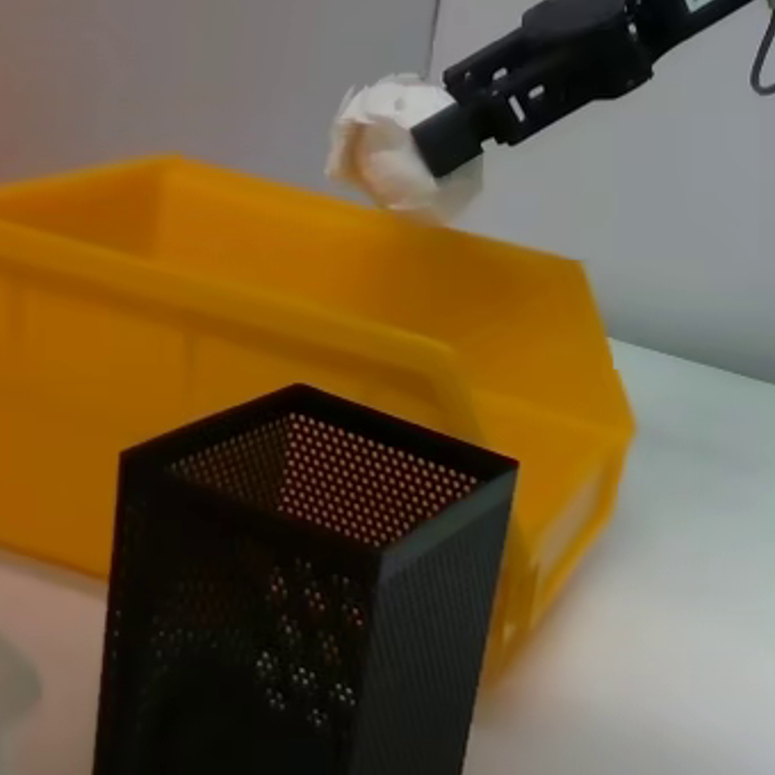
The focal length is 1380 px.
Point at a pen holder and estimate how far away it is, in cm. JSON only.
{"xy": [306, 561], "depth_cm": 31.1}
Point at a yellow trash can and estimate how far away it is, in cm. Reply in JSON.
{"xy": [135, 299], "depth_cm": 43.8}
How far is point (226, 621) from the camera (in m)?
0.324
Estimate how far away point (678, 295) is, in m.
0.890
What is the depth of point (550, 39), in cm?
50.5
